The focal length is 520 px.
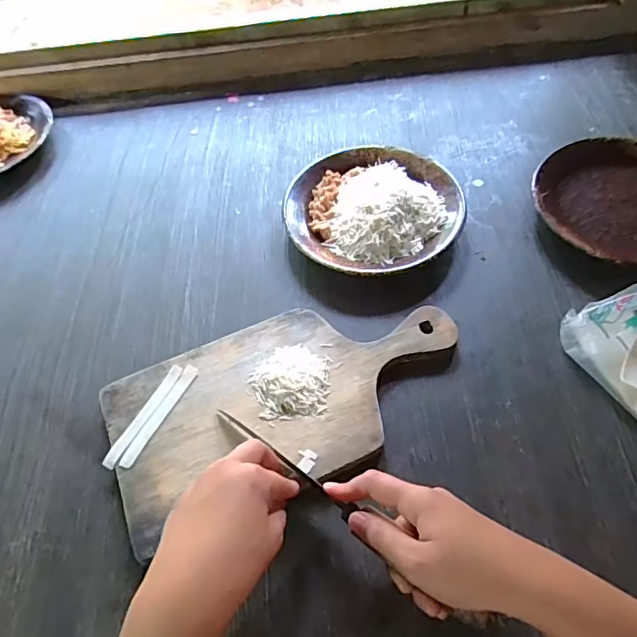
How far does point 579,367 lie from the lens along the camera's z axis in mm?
461

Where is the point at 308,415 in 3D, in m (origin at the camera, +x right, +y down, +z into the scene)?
(-0.008, 0.082, 0.440)

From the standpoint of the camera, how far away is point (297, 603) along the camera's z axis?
37.1 centimetres

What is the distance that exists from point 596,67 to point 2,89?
82.7 cm

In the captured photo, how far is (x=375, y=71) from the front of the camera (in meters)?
0.728

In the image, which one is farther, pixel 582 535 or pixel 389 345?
pixel 389 345

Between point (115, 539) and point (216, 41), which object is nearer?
point (115, 539)

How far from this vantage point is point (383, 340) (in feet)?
1.569

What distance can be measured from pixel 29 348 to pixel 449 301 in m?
0.416

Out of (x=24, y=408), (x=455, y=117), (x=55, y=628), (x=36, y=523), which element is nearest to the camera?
(x=55, y=628)

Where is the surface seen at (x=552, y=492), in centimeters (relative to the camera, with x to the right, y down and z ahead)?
(18.3, 13.6, 40.7)

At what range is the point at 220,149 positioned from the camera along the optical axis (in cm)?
67.1

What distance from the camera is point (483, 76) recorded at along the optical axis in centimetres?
73.0

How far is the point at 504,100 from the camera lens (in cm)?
68.7

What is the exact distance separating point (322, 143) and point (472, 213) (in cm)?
21.4

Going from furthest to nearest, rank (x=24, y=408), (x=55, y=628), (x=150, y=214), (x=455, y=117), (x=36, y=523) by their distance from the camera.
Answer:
(x=455, y=117)
(x=150, y=214)
(x=24, y=408)
(x=36, y=523)
(x=55, y=628)

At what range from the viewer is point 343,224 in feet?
1.784

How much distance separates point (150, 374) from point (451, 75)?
584mm

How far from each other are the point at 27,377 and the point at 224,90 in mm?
471

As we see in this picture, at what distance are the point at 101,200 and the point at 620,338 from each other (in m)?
0.576

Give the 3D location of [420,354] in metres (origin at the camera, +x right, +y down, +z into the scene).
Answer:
(0.092, 0.033, 0.470)

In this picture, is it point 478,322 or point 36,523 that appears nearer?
point 36,523

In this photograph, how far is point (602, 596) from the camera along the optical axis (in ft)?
0.960
